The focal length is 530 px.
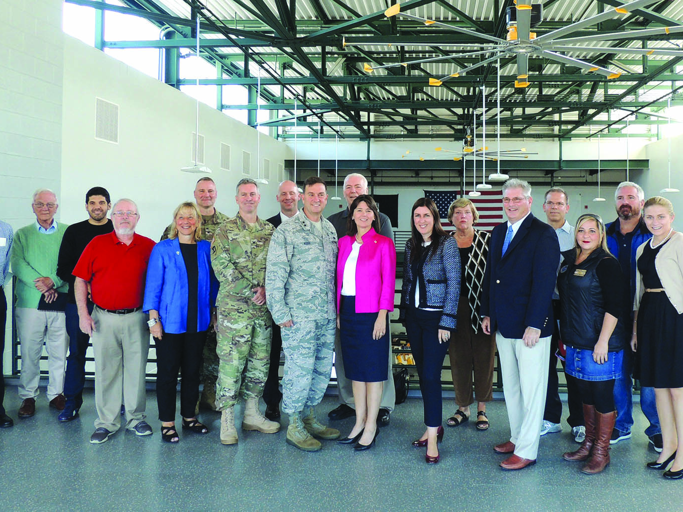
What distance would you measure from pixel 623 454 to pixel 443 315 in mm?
1399

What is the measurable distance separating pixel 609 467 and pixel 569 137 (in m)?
17.8

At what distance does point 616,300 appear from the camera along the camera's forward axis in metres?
2.80

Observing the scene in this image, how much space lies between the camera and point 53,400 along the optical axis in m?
4.05

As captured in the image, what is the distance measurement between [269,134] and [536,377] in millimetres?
15744

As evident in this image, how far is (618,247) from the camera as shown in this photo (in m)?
3.46

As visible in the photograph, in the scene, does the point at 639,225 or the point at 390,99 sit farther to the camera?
the point at 390,99

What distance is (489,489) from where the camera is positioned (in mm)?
2727

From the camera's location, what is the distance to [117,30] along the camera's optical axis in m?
9.07

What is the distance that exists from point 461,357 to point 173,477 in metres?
1.95

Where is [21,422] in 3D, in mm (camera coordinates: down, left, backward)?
(1168, 2242, -3748)

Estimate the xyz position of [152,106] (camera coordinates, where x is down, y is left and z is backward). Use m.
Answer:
(-2.52, 3.18, -8.97)

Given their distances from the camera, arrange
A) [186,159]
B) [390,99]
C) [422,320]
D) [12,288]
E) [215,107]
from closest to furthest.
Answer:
[422,320] → [12,288] → [186,159] → [215,107] → [390,99]

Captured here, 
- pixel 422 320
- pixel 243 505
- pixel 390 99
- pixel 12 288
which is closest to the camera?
pixel 243 505

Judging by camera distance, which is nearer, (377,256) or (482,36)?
(377,256)

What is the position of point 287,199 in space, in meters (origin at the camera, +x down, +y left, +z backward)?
(-0.41, 0.39, -3.84)

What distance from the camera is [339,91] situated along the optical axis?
1555 centimetres

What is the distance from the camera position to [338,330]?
3661 millimetres

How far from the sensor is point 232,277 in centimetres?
333

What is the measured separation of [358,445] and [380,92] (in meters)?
13.8

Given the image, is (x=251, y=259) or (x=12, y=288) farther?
(x=12, y=288)

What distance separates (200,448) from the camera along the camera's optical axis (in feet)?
10.8

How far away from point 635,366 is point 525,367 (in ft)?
2.10
